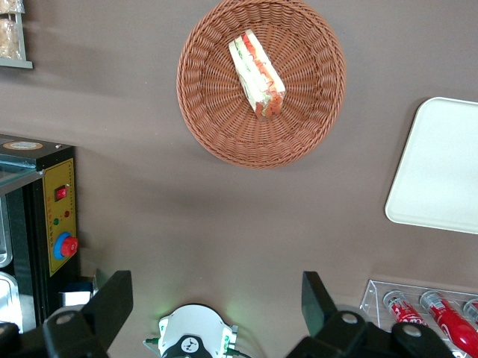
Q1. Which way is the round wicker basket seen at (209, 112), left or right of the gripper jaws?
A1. Left.

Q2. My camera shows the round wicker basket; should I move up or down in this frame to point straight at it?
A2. Up.

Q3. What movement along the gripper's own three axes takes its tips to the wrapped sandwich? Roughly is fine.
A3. Right by 4 cm / up by 17 cm / forward by 32 cm.

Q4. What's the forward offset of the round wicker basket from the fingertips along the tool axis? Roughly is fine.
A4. 42 cm.

